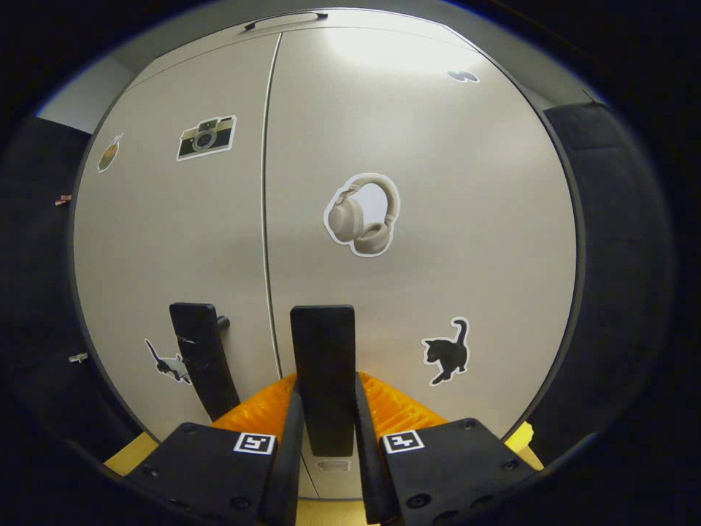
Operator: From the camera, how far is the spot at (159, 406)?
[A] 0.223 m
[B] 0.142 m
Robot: B
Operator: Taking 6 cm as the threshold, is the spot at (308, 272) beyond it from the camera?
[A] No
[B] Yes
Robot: B
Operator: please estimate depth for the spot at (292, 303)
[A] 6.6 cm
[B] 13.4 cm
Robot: B
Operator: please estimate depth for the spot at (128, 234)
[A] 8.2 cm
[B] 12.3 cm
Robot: B
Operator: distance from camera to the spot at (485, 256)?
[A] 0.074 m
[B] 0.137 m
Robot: B
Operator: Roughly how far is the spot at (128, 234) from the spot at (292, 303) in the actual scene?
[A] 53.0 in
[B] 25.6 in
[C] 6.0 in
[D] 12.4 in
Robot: C
